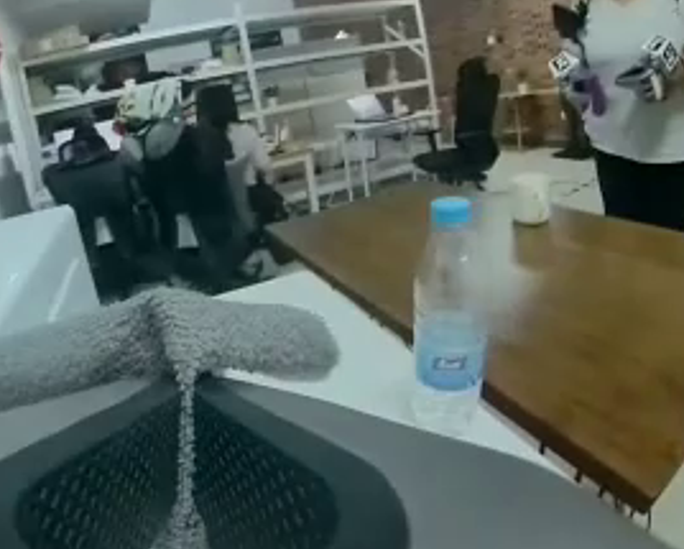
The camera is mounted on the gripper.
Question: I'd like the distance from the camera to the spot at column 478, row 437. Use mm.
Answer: 392

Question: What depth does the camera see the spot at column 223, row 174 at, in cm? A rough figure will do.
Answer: 165

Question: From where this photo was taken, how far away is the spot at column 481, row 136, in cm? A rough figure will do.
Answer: 306

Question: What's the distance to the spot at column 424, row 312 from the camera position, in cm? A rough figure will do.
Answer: 36

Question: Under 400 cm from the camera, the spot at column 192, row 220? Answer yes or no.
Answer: yes

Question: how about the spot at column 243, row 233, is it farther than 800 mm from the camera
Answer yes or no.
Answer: yes

